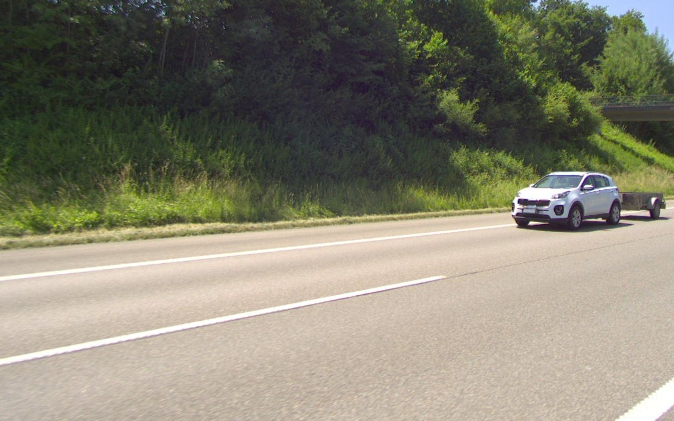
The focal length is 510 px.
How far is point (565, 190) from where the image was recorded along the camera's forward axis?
14453mm

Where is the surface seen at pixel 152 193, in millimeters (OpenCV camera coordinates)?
(-5366, -490, 14991)

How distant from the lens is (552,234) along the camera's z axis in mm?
12843

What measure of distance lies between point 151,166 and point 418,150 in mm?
13773

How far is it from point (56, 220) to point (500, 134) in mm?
27629

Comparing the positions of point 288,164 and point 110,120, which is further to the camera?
point 288,164

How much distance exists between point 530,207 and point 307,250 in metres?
7.47

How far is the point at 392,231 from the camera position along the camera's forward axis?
44.3 feet

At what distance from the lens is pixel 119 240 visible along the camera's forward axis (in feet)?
38.6

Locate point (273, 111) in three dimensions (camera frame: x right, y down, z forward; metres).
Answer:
(-2.90, -4.38, 22.95)

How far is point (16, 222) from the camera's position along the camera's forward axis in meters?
12.6

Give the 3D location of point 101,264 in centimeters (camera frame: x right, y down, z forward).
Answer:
(-387, 85, 857)

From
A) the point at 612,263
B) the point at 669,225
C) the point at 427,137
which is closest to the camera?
the point at 612,263

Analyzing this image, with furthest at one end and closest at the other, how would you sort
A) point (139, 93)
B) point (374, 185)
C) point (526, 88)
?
point (526, 88) → point (374, 185) → point (139, 93)

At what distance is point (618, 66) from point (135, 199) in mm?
65598

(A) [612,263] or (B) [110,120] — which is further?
(B) [110,120]

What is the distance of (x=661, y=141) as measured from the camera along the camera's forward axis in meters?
59.6

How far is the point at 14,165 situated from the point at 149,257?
8.60 m

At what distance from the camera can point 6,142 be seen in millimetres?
15549

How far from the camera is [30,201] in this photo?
45.3 feet

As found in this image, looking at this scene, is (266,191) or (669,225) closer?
(669,225)

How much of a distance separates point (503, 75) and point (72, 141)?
29.9 meters

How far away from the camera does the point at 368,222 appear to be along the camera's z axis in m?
16.0
